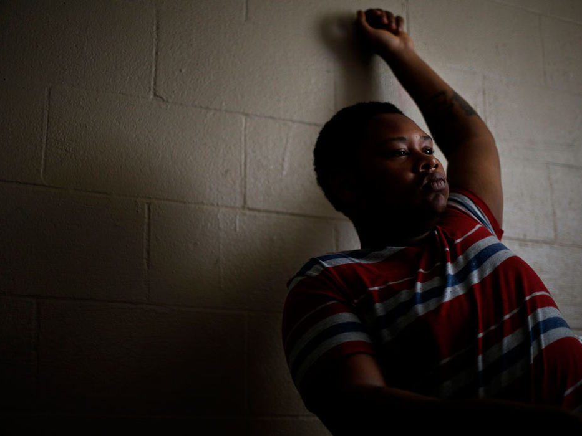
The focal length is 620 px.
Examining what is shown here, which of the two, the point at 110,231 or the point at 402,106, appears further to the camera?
the point at 402,106

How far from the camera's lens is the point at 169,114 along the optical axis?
1590mm

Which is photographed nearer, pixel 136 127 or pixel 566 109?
pixel 136 127

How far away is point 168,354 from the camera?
4.77ft

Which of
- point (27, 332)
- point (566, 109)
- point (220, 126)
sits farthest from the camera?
point (566, 109)

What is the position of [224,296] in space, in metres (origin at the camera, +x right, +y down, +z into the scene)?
(-0.16, 0.19, 1.53)

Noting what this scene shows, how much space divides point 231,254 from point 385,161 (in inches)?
17.7

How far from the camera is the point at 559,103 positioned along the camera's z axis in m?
2.03

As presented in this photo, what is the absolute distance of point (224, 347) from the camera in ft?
4.93

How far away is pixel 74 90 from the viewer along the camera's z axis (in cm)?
152

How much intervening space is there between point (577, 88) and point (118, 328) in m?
1.64

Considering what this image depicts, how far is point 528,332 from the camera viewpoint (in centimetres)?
117

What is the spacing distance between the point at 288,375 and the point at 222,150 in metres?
0.60

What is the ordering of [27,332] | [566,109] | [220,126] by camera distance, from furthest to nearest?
[566,109] → [220,126] → [27,332]

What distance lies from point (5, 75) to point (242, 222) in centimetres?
66

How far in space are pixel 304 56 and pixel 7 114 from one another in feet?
2.64

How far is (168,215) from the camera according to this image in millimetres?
1533

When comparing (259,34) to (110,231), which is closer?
(110,231)

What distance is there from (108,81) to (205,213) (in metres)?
0.41

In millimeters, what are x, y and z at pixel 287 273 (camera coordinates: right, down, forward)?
(-8, 143, 1613)

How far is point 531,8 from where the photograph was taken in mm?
2091

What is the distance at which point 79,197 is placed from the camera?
146 centimetres

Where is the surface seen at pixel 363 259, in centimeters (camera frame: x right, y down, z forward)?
(16, 9, 134)
